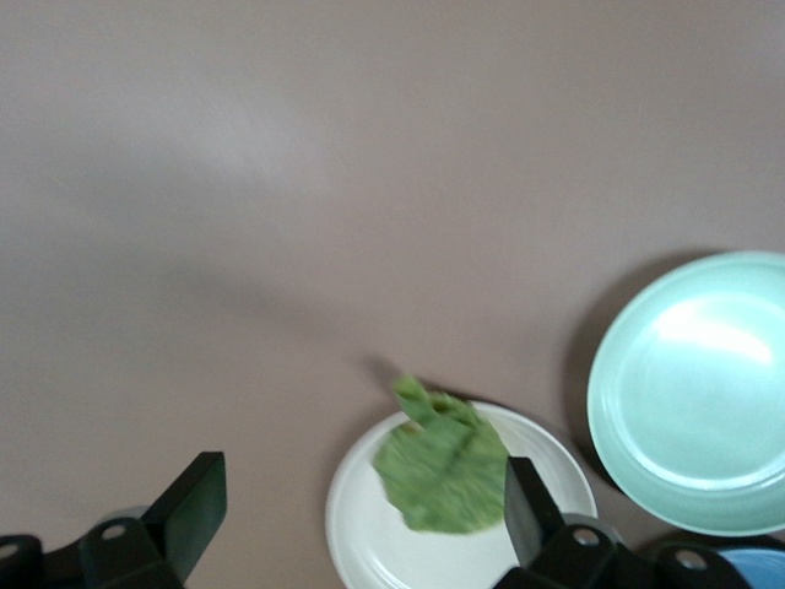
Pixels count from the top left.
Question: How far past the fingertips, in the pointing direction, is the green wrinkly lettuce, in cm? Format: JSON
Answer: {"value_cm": 17.4}

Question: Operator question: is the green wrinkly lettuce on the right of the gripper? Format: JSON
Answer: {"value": true}

